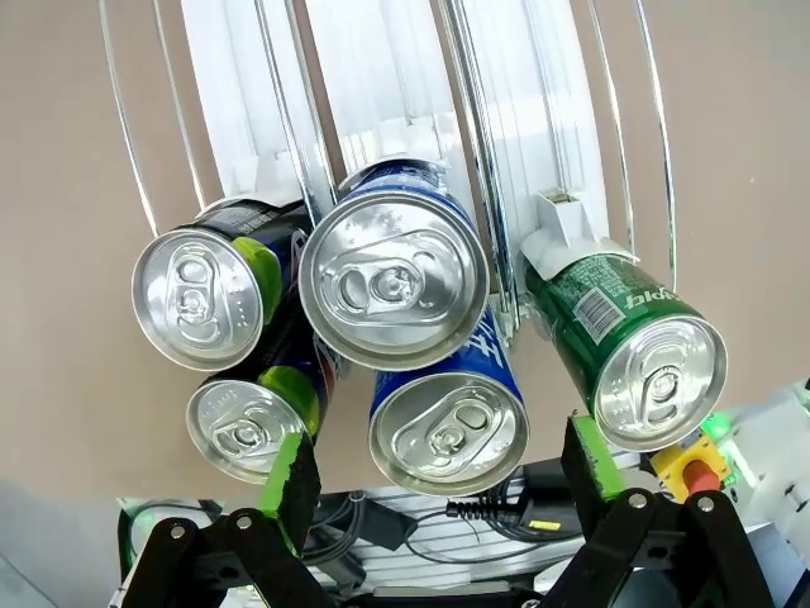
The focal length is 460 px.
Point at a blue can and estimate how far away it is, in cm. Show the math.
Location: (448, 431)
Endpoints: (370, 439), (517, 387)
Apparent size = √((517 − 370)² + (439 − 387)²) = 156 px
Physical size ≈ 4.9 cm
Distance from the camera = focal length × physical size ÷ apparent size = 460 × 4.9 ÷ 156 = 14.4 cm
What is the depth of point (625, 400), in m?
0.13
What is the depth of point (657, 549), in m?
0.09
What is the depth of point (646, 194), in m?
0.24
